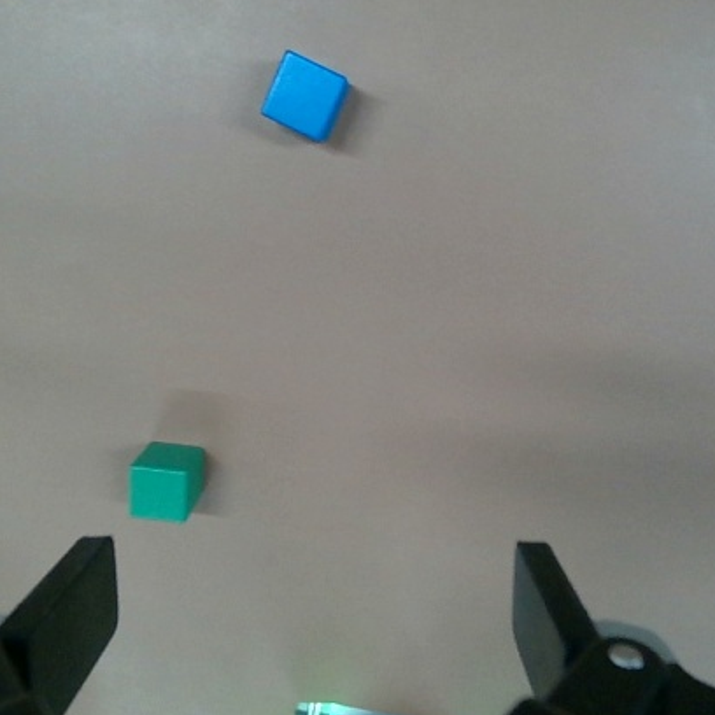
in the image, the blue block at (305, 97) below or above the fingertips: Above.
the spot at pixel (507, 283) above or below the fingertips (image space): Above.
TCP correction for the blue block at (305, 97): Left by 3.1 cm, up by 17.6 cm.
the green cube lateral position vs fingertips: Left by 15.5 cm.
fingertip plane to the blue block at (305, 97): 35.1 cm.
